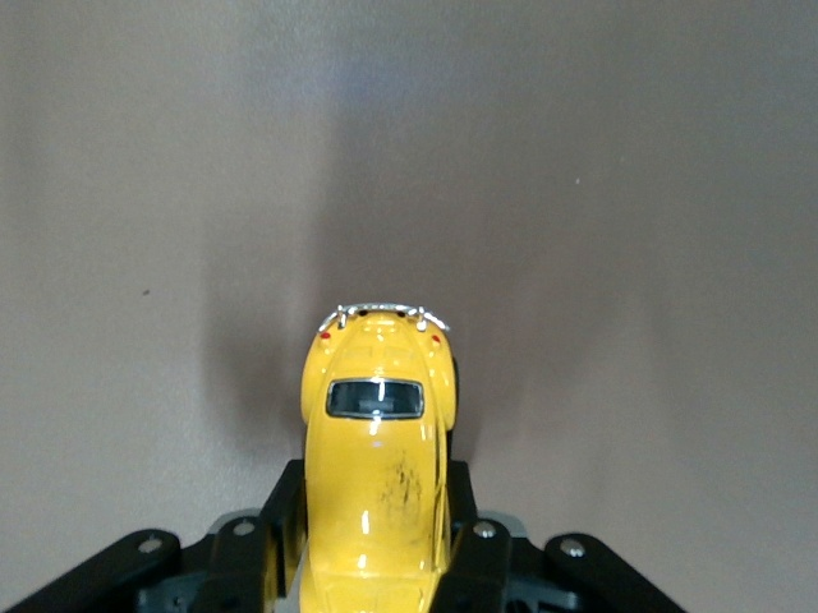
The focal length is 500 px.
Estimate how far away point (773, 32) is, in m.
0.164
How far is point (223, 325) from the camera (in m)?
0.157
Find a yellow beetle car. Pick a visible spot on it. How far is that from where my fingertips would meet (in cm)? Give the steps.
Where the fingertips would meet: at (379, 488), depth ≈ 16.4 cm
Yellow beetle car: at (378, 383), depth ≈ 13.4 cm
Forward = object depth − fingertip depth = 13.4 − 16.4 = -3.0 cm
Right of the fingertips ≈ 0.2 cm
Down from the fingertips ≈ -3.9 cm
Distance = √(forward² + right² + down²) = √((-3.0)² + 0.2² + (-3.9)²) = 4.9 cm
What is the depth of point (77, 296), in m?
0.152
